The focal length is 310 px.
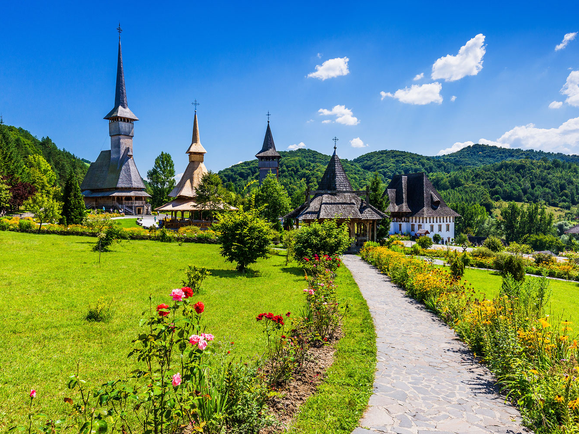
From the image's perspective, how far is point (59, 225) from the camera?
68.1ft

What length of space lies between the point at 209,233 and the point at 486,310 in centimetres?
1800

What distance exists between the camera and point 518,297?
6.67 metres

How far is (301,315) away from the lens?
714 cm

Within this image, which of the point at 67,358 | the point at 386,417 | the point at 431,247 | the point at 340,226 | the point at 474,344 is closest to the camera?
the point at 386,417

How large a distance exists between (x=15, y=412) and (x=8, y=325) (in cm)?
310

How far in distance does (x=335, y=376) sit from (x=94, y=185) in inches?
2023

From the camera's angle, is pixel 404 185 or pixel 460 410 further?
pixel 404 185

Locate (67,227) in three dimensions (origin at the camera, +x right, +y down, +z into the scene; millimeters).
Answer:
(-14613, 708, 20457)

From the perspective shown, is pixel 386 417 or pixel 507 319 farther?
pixel 507 319

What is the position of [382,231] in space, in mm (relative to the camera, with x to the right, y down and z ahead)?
(8247, 1334, 27475)

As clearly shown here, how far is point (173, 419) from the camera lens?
2821 millimetres

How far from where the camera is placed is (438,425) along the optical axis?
3.75 meters

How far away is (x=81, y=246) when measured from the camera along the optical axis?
15.4m

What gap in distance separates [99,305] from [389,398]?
19.4 ft

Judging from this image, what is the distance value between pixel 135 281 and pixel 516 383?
9598mm

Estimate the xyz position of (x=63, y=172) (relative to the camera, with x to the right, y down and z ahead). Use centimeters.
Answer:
(-5145, -1010, 7065)

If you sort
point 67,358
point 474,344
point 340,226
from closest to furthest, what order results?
point 67,358, point 474,344, point 340,226

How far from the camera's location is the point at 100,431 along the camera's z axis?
2162 mm

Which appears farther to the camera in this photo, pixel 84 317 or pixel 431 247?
pixel 431 247

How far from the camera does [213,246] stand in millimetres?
20120

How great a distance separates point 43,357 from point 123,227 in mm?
20364

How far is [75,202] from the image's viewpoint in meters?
23.5
